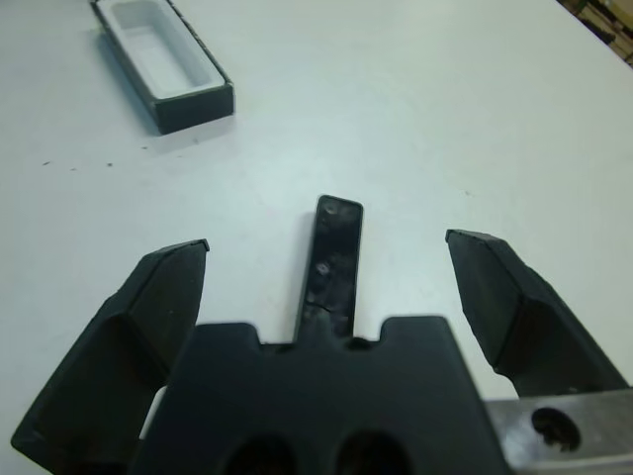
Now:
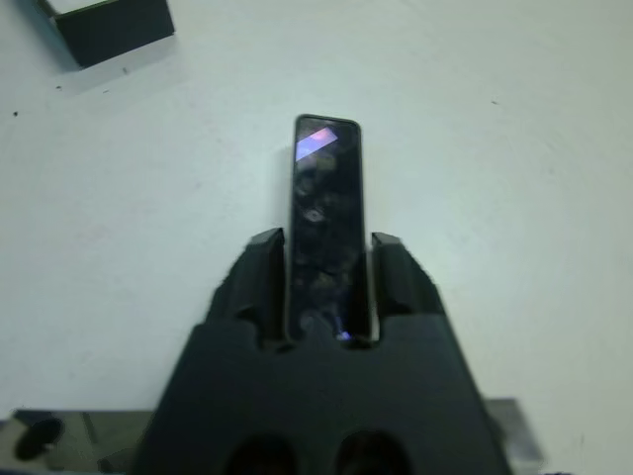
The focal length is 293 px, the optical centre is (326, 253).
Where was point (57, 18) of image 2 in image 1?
[156, 102]
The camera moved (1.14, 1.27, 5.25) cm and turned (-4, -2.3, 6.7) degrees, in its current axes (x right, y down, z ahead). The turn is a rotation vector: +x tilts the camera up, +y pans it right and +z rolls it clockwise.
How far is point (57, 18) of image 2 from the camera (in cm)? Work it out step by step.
Same point in image 1: (156, 102)
Lens distortion: too large to triangulate
Depth by eye ≈ 12.0 cm
